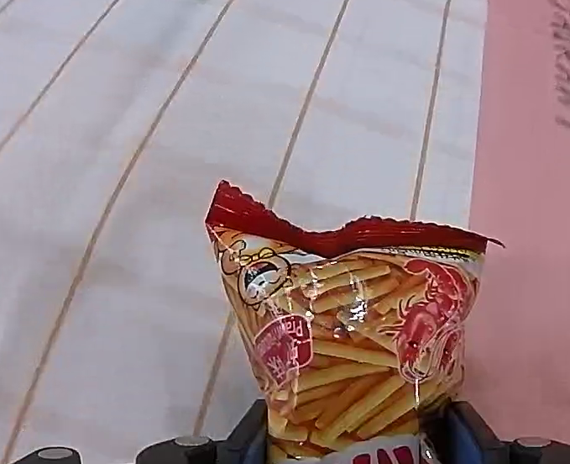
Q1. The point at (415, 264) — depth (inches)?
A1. Its depth is about 5.7 in.

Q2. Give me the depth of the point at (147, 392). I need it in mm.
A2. About 168 mm from the camera.

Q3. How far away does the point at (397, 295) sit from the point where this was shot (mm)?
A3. About 136 mm from the camera.

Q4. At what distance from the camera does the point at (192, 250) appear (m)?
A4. It's roughly 0.196 m from the lens.

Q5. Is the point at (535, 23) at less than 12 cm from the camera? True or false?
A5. false

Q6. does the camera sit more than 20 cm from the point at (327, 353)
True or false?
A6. false

